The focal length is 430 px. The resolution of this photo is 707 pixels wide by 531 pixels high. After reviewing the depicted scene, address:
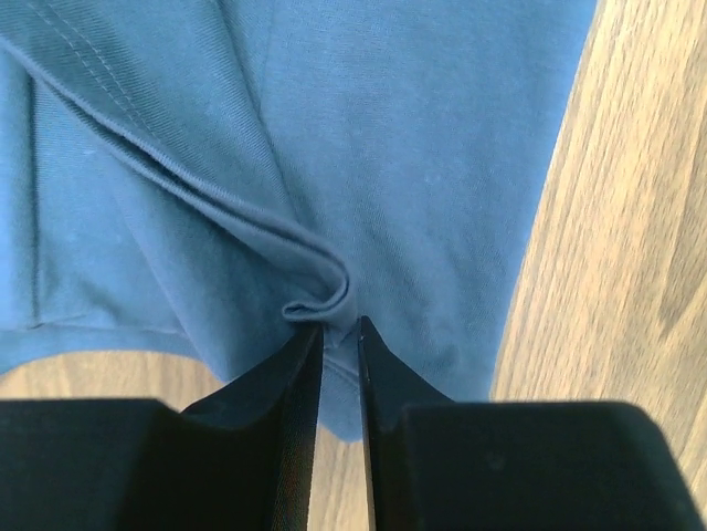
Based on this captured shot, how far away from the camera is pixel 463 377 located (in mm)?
162

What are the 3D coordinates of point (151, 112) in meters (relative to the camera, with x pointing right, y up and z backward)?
(-0.060, 0.046, -0.125)

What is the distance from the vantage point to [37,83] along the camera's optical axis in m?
0.126

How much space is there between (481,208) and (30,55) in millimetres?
137

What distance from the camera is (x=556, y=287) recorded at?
15.5cm

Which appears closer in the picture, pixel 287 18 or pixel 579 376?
pixel 287 18

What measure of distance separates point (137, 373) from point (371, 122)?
0.133m

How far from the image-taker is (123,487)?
0.101ft

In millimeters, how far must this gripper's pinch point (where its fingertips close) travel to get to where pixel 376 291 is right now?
16

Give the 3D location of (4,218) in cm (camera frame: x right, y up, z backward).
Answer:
(-11.1, 1.7, -13.5)

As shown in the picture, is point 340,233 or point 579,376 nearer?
point 340,233

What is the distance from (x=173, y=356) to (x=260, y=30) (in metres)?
0.121

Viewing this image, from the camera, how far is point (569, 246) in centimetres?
15.0

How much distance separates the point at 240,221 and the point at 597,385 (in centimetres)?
14.8

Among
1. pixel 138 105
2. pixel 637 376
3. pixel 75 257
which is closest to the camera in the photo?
pixel 138 105

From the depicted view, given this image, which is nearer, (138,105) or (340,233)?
(138,105)

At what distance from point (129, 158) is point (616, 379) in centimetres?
18.9

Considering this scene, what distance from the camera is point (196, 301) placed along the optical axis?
136 millimetres

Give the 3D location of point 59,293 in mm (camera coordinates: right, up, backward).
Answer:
(-102, -8, -147)

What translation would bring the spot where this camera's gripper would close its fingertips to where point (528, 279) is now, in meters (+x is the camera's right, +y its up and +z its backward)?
(0.068, 0.013, -0.005)

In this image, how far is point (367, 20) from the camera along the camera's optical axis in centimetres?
12.6

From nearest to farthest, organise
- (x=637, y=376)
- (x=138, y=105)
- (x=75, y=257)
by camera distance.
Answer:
(x=138, y=105) < (x=75, y=257) < (x=637, y=376)

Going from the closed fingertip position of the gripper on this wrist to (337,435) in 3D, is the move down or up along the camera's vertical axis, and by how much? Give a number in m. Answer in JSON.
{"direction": "down", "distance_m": 0.050}

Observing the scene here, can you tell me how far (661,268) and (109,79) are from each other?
18.8 cm

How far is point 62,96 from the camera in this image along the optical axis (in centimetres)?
12.0

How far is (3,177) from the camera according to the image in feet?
0.431

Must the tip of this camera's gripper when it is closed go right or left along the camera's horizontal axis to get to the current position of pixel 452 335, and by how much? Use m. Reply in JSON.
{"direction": "right", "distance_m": 0.040}
